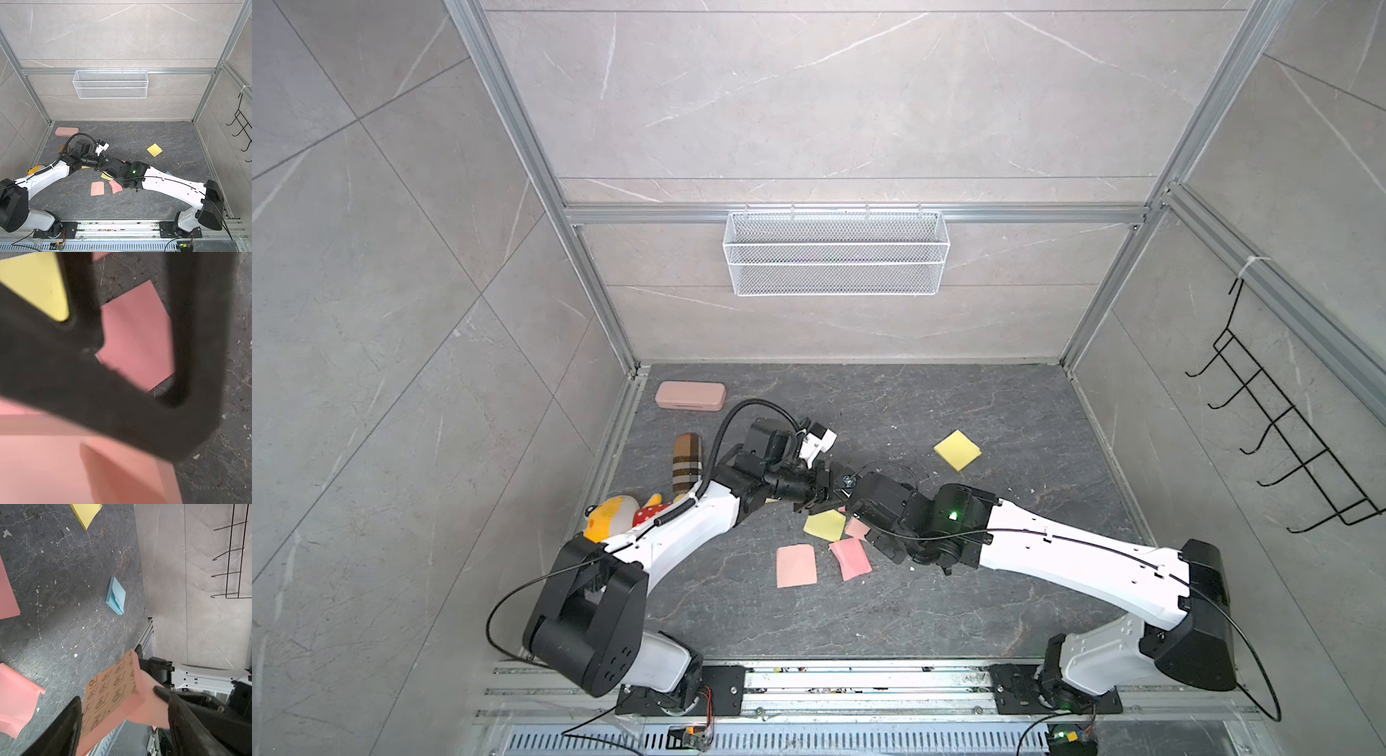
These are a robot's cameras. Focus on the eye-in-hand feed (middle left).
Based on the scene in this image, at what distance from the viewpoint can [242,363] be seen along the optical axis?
13.00 inches

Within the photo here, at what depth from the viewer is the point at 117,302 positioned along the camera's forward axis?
0.942 ft

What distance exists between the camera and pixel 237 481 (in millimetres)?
317

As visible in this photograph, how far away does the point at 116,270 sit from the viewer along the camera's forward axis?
29.2cm

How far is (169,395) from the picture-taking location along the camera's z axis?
65 millimetres

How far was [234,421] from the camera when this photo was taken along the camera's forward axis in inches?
12.63
